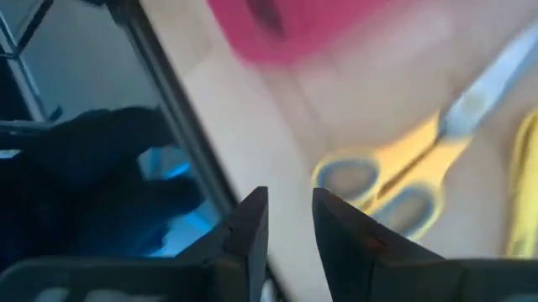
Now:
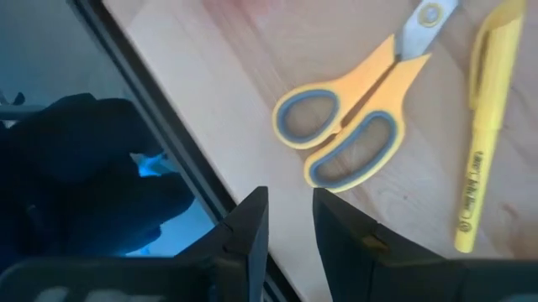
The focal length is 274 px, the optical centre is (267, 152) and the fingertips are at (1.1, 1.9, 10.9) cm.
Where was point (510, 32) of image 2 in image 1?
out of view
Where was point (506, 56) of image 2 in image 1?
out of view
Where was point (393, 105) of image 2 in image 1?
[434, 179]
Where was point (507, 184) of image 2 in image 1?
out of view
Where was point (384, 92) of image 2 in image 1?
[425, 167]
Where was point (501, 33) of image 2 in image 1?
out of view
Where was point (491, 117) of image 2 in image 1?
[533, 204]
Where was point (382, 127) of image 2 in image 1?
[418, 203]
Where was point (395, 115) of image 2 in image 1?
[434, 190]
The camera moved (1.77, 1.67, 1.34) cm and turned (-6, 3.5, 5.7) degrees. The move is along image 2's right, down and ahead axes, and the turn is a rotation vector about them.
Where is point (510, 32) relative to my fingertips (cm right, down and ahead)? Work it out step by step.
Same point in image 1: out of view, so can't triangulate
Estimated depth ~ 12.5 cm
Right of the camera ~ 11.2 cm
Down from the camera ~ -5.6 cm
Offset = (right, down, depth) - fingertips = (11.2, -5.6, 12.5) - (1.1, 1.9, 10.9) = (10.1, -7.5, 1.6) cm
Between the fingers? no
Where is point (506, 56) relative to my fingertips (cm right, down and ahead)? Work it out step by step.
Same point in image 1: out of view, so can't triangulate
Estimated depth ~ 12.7 cm
Right of the camera = (x - centre x) * depth / focal length = (506 - 267) * 12.7 / 274 = 11.1 cm
Down from the camera = (y - centre y) * depth / focal length = (56 - 152) * 12.7 / 274 = -4.4 cm
Offset = (right, down, depth) - fingertips = (11.1, -4.4, 12.7) - (1.1, 1.9, 10.9) = (10.0, -6.3, 1.8) cm
Between the fingers? no
